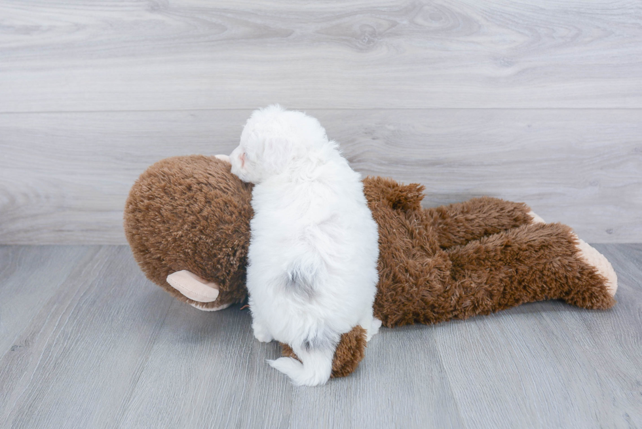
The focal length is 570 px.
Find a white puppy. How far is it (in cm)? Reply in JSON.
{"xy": [304, 241], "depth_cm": 46.2}
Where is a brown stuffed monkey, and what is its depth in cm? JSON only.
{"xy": [411, 249], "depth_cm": 55.4}
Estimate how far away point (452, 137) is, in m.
0.626
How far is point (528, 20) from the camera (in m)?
0.580
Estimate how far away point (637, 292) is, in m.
0.595
